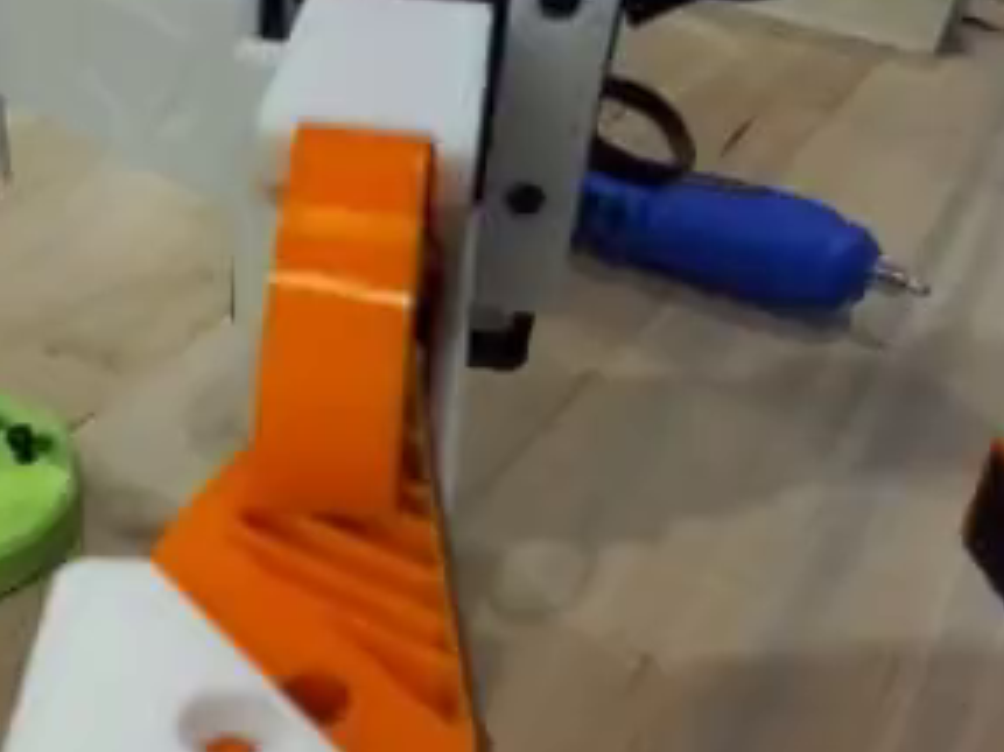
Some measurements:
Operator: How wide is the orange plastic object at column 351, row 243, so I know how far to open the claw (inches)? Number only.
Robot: 0.7
